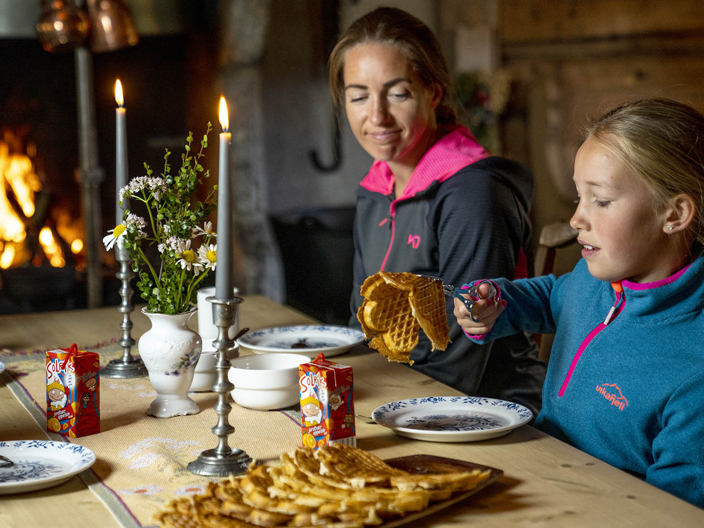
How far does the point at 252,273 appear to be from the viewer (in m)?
4.19

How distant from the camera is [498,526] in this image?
921 mm

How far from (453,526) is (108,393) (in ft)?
2.53

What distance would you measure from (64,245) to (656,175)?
10.6 ft

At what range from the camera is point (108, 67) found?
3963 millimetres

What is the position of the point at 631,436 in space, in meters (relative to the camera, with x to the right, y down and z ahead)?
(0.40, 0.25, 1.25)

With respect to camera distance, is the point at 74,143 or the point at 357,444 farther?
the point at 74,143

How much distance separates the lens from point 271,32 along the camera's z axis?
402 cm

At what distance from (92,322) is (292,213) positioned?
2.05 m

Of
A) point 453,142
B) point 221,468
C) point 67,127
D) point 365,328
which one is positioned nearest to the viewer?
point 221,468

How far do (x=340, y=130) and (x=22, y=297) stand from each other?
1637 mm

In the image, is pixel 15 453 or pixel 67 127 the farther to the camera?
pixel 67 127

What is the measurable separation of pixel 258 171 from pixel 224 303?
3.09m

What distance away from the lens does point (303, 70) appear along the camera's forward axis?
13.5ft

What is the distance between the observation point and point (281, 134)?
4.10 meters

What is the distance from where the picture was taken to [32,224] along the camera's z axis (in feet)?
12.8

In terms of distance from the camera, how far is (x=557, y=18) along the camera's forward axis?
15.0ft

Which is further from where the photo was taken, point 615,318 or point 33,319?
point 33,319

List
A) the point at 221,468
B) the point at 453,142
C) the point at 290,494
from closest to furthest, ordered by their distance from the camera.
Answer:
the point at 290,494 < the point at 221,468 < the point at 453,142

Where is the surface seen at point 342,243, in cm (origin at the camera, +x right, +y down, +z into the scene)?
(-4, -8, 363)

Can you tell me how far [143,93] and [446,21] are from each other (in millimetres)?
1584

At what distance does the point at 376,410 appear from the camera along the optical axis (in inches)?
51.2

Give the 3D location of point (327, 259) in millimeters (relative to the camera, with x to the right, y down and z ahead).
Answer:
(-104, -19, 3629)
